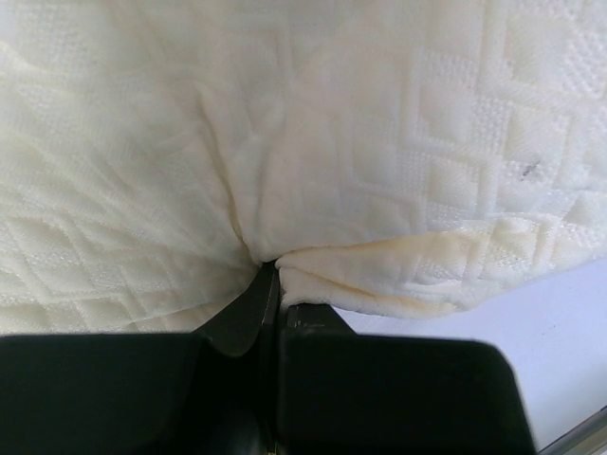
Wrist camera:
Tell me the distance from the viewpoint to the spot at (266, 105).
96 mm
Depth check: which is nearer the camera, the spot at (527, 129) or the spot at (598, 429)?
the spot at (527, 129)
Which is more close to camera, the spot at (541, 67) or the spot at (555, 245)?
the spot at (541, 67)
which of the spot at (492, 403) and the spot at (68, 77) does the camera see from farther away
the spot at (68, 77)
